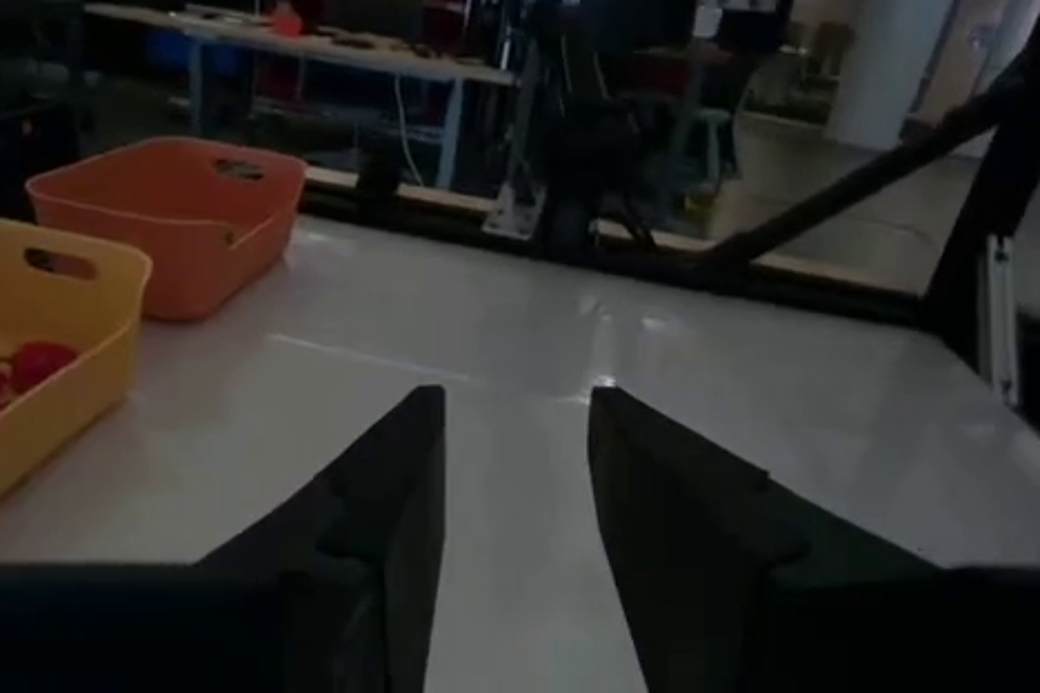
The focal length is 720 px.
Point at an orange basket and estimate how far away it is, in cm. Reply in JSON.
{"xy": [185, 196], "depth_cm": 64.8}
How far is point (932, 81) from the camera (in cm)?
373.2
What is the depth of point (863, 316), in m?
0.692
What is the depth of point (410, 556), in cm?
7.2
